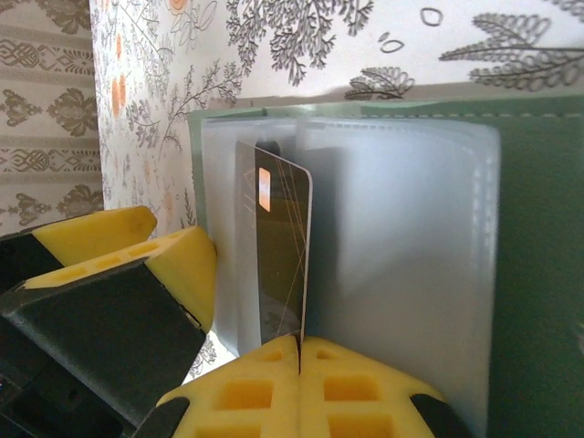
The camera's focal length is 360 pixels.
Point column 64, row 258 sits 20.0 cm from the camera.
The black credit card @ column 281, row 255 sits 10.2 cm from the camera.
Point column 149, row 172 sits 27.0 cm from the camera.
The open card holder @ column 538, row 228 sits 5.8 cm from the camera.
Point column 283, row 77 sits 11.4 cm from the camera.
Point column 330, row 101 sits 9.7 cm from the camera.
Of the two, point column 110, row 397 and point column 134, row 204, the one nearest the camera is point column 110, row 397.
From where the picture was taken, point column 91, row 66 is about 52.2 cm away.
